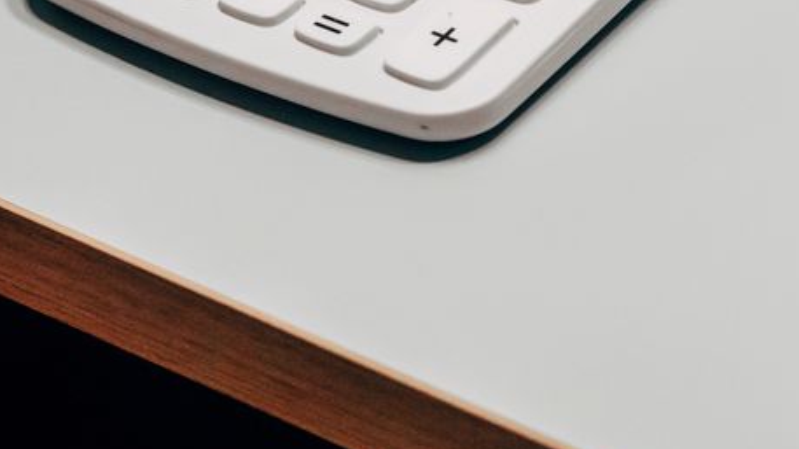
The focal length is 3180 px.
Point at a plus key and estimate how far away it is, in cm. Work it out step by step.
Position in the image: (444, 48)
Endpoints: (385, 69), (511, 18)
Span in the image = √((511 − 385)² + (69 − 18)²) = 136 px
Actual span ≈ 2.6 cm
Depth = focal length × actual span / span in the image = 3180 × 2.6 / 136 = 60.8 cm
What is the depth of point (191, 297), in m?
0.572
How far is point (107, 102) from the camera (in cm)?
61.0
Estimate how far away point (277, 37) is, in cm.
60.8
